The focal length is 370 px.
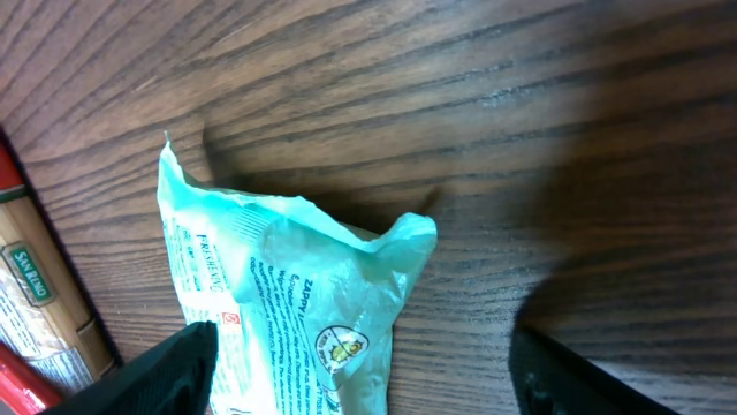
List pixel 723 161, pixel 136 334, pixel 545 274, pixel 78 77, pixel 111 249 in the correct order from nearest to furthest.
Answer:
pixel 723 161
pixel 545 274
pixel 78 77
pixel 111 249
pixel 136 334

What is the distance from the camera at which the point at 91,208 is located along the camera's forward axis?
16.3cm

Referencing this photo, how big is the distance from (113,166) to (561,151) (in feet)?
0.507

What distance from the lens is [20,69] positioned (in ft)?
0.479

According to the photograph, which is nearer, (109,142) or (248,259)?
(248,259)

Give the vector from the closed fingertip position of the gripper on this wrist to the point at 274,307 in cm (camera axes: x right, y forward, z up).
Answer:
(-2.1, -0.8, 1.1)

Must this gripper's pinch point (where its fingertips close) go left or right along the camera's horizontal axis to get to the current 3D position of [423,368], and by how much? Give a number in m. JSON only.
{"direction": "right", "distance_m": 0.018}

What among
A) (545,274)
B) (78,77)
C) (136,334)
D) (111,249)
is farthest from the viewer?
(136,334)

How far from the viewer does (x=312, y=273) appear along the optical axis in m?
0.079

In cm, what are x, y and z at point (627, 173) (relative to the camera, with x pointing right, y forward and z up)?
(5.2, 7.3, 0.6)

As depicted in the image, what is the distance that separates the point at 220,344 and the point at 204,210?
0.042 meters

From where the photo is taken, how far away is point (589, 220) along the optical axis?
79 millimetres

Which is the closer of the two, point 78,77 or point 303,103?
point 303,103

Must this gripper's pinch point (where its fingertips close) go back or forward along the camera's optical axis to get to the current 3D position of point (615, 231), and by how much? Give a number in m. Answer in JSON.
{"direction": "back", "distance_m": 0.017}

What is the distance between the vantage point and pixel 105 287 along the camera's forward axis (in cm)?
18.7

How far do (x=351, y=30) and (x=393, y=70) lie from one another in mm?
13

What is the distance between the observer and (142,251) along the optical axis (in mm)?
159

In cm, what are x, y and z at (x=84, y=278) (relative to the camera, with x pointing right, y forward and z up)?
(-14.6, 19.3, -3.8)

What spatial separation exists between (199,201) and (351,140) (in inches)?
1.62

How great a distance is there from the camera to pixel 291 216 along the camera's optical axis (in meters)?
0.083

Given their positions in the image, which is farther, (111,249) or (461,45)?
(111,249)

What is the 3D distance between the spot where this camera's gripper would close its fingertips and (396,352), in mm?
27

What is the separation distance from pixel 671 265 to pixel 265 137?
0.334ft

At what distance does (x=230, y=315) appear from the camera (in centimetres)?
9.8

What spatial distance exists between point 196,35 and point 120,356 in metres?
0.195

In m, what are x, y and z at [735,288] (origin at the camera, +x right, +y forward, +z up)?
(0.073, 0.073, -0.016)

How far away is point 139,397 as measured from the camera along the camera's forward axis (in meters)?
0.064
